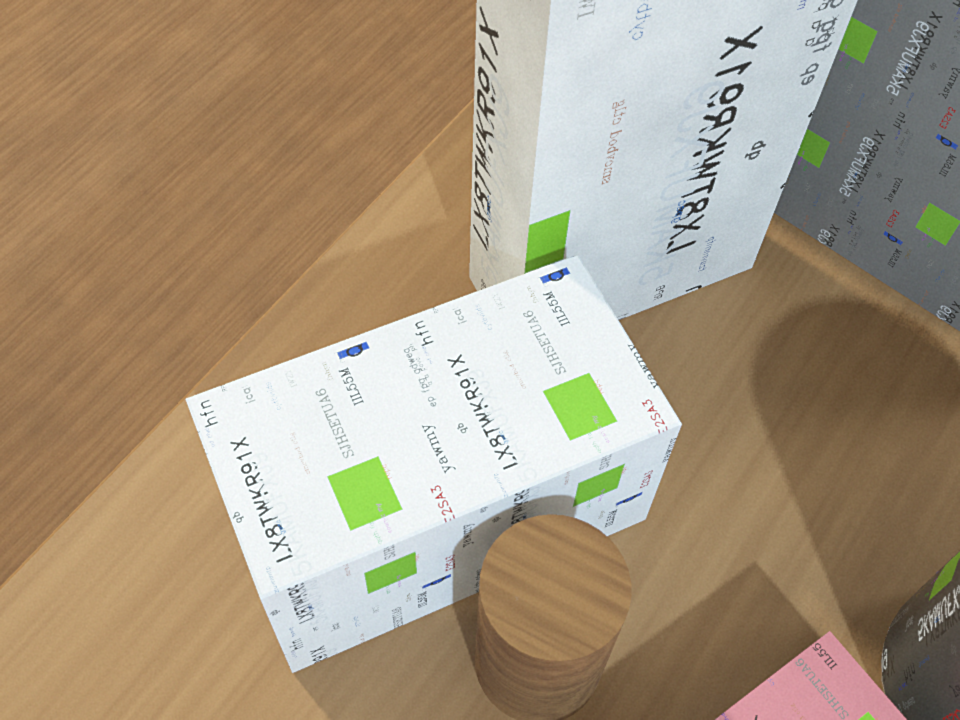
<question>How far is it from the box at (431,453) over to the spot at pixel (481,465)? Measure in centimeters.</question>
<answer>The direct distance between the box at (431,453) and the spot at pixel (481,465) works out to 1.4 centimeters.</answer>
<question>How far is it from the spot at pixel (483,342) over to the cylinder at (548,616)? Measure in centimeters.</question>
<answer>The direct distance between the spot at pixel (483,342) and the cylinder at (548,616) works out to 8.3 centimeters.</answer>
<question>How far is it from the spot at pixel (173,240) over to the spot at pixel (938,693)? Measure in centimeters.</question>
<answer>The direct distance between the spot at pixel (173,240) and the spot at pixel (938,693) works out to 105.8 centimeters.</answer>
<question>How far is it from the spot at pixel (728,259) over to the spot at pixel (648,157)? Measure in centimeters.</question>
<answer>The direct distance between the spot at pixel (728,259) and the spot at pixel (648,157) works out to 9.3 centimeters.</answer>
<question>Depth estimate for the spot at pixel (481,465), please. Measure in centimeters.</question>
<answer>The spot at pixel (481,465) is at a depth of 31.7 centimeters.</answer>
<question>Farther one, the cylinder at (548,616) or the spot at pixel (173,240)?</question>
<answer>Ranking the cylinder at (548,616) and the spot at pixel (173,240) by depth, the farther comes out as the spot at pixel (173,240).</answer>
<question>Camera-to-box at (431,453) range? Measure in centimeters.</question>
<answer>The depth of the box at (431,453) is 31.8 centimeters.</answer>
